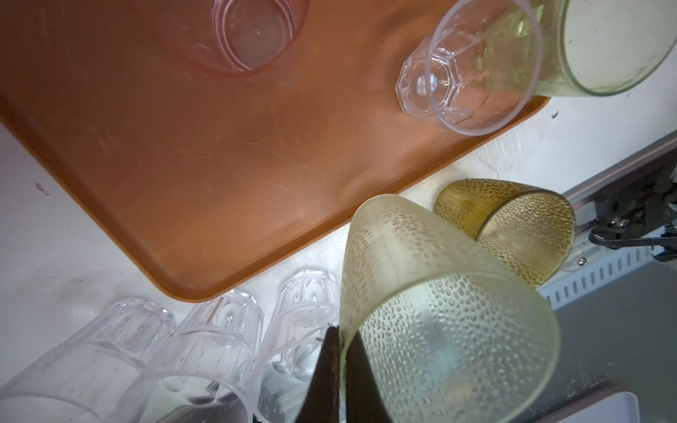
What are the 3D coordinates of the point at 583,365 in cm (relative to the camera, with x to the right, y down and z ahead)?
(32.8, 19.8, 31.9)

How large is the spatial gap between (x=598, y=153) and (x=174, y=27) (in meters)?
0.375

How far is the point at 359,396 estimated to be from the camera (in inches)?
2.42

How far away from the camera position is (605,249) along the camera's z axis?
0.262 m

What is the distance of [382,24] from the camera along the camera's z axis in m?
0.173

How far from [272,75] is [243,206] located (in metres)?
0.100

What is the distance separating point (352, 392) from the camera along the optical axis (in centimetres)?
6.3

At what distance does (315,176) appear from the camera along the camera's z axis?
0.661 feet

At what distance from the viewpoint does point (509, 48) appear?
0.447 ft

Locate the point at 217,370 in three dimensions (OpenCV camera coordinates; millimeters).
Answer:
(-81, 100, 156)

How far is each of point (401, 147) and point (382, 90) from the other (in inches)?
1.77

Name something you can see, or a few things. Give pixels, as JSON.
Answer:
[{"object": "pale green dimpled glass", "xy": [432, 292]}]

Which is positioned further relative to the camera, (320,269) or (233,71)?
(320,269)

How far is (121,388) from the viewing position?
165mm

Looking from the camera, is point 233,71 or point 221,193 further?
point 221,193

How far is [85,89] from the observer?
165mm

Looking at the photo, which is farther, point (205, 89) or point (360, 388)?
point (205, 89)
